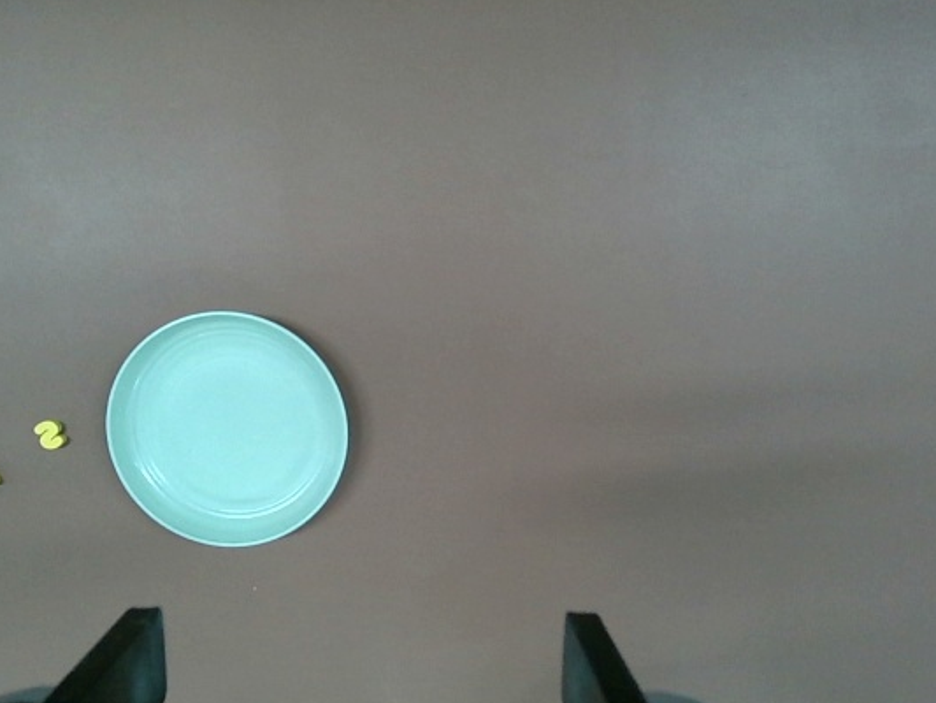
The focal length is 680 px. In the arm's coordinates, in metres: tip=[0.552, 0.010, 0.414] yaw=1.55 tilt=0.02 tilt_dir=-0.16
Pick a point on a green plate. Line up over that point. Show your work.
Green plate: at (229, 429)
Going straight down, the gripper lands at: (399, 383)
Gap right in the picture ≈ -0.145 m
Gap up in the picture ≈ -0.038 m
Picture right, in the arm's axes = (cos(yaw), sin(yaw)) = (cos(1.55), sin(1.55)) = (0.021, 1.000)
Picture up, in the arm's axes = (-sin(yaw), cos(yaw)) = (-1.000, 0.021)
Move = gap right × picture right + gap up × picture up = -0.145 × (0.021, 1.000) + (-0.038) × (-1.000, 0.021) = (0.035, -0.146) m
Goal = tip + move = (0.552, 0.010) + (0.035, -0.146) = (0.587, -0.136) m
Length of the move = √(0.035² + (-0.146)²) = 0.150 m
Lined up before the move (within 0.02 m)? 0.150 ≥ 0.02, so no
